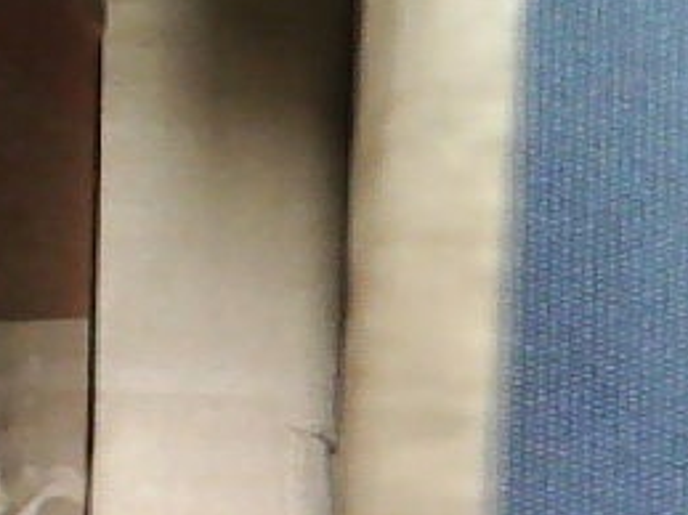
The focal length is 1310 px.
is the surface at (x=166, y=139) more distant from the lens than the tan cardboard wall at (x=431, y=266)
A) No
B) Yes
B
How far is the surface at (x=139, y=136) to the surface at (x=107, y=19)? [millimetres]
23 millimetres.
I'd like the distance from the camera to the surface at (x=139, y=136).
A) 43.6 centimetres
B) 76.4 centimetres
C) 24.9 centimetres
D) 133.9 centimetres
C
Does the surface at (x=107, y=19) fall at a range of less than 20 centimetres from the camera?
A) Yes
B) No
B
